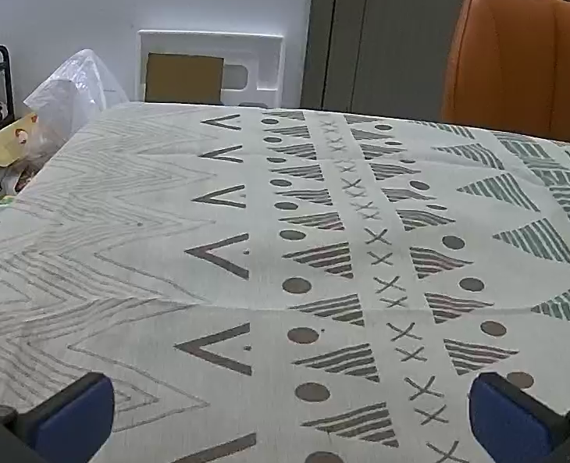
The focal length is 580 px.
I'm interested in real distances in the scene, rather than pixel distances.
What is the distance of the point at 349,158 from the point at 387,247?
0.519ft

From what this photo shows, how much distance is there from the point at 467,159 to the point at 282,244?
0.27 m

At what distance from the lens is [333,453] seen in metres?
0.27

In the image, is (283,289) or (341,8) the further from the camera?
(341,8)

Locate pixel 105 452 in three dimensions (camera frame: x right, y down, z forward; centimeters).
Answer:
(-8.5, 10.3, 25.0)

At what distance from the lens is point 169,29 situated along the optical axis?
5.738 ft

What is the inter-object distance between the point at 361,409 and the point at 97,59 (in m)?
1.64

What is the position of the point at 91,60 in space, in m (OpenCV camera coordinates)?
(-0.590, -0.522, 1.653)

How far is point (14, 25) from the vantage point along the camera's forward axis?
1708mm

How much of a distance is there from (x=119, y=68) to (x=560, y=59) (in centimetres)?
138.4

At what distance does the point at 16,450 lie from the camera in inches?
3.14

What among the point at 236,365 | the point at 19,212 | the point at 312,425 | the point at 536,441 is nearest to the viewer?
the point at 536,441

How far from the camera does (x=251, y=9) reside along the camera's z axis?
1.73 meters

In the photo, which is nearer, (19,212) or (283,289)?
(283,289)

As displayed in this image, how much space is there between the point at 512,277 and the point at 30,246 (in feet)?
1.15

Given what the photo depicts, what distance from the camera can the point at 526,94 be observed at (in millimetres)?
885

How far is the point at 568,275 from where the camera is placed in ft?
1.36

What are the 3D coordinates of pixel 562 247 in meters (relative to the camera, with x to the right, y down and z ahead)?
(0.232, 0.013, 0.447)

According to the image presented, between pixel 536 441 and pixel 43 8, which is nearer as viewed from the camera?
pixel 536 441

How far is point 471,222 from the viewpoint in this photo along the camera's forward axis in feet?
1.50

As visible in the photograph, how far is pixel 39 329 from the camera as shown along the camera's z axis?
31.9 centimetres

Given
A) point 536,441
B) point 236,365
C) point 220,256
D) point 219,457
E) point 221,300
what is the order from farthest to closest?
point 220,256, point 221,300, point 236,365, point 219,457, point 536,441

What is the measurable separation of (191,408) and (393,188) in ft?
0.97
